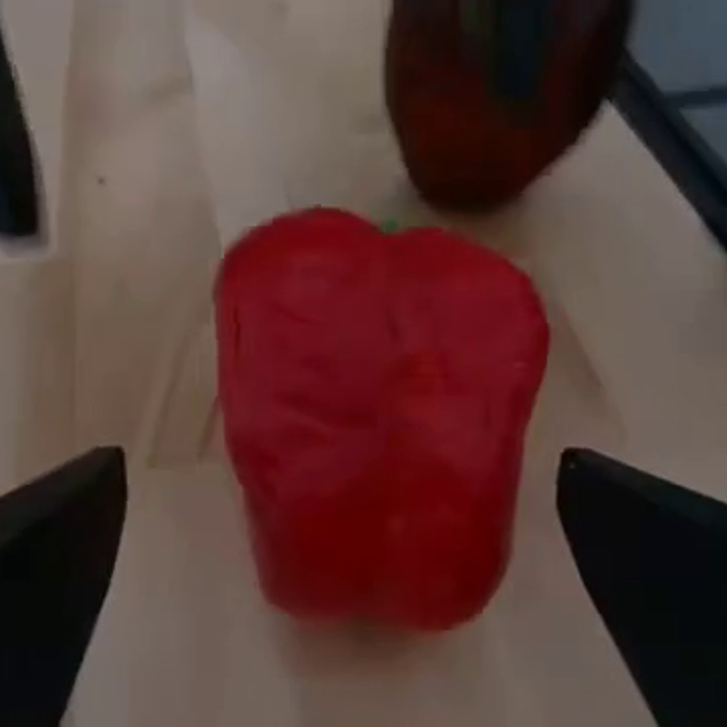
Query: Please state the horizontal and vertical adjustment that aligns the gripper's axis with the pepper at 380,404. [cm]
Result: right 0.4 cm, up 1.3 cm
